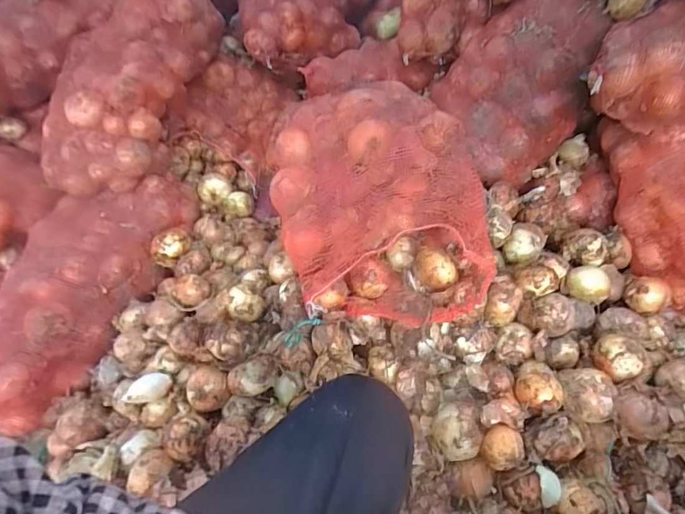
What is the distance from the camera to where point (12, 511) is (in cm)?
29.0

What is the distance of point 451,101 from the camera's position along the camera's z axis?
3.663 feet

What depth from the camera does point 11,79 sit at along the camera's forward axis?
1.427m

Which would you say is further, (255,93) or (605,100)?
(255,93)

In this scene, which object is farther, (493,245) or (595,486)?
(493,245)

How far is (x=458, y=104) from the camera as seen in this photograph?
110.7 centimetres

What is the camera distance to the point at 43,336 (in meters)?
0.914

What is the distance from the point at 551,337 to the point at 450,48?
813mm

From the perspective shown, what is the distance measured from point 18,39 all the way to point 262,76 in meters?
0.748

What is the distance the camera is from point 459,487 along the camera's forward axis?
666 mm

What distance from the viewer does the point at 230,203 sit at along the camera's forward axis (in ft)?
4.321

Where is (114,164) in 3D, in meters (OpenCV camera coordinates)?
(-0.581, -0.237, 1.148)

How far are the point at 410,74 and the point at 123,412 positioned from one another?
3.655ft

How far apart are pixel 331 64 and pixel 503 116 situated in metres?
0.576

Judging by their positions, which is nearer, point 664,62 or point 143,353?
point 664,62

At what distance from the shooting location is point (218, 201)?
1.335m

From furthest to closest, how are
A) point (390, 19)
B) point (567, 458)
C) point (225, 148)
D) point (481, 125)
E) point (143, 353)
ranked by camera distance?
point (225, 148) > point (390, 19) > point (481, 125) > point (143, 353) > point (567, 458)

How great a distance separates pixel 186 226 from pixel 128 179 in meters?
0.185

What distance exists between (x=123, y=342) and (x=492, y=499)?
756mm

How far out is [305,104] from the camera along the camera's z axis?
3.273 ft

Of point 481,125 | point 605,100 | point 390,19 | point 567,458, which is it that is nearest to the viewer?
point 567,458

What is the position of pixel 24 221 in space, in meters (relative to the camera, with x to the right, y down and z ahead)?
(-0.843, -0.094, 1.212)

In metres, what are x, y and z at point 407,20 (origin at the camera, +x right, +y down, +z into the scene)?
(0.182, -0.653, 1.166)
